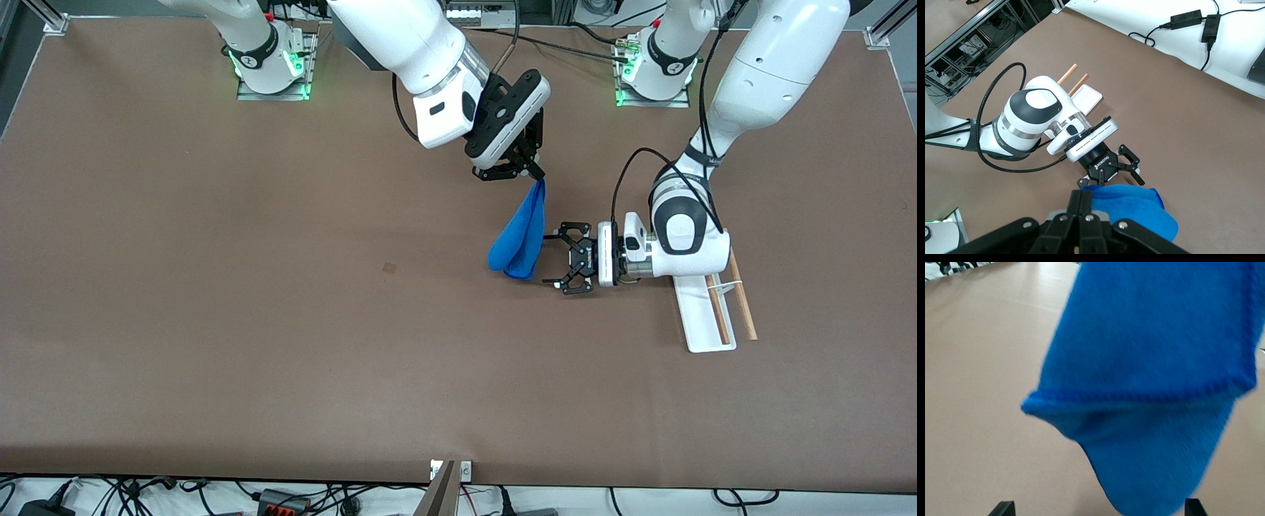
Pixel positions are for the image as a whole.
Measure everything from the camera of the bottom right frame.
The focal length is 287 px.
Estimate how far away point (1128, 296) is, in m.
0.129
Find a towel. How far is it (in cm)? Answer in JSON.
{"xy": [1162, 364], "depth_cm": 13.3}
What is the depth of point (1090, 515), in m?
0.262
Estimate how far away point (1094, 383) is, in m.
0.144
